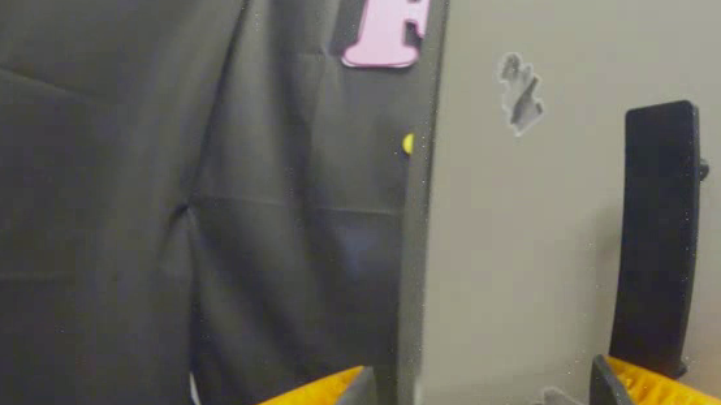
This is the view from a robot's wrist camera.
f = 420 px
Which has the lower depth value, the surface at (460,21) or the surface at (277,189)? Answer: The surface at (460,21).
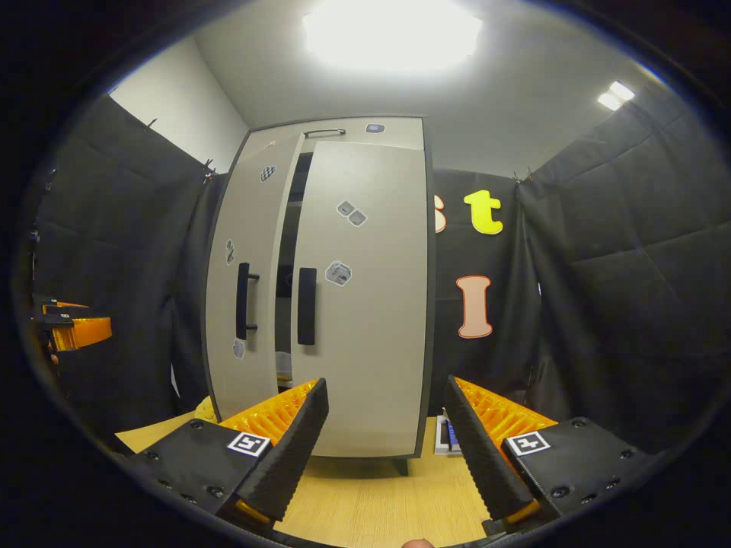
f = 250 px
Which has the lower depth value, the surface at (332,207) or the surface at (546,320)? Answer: The surface at (332,207).
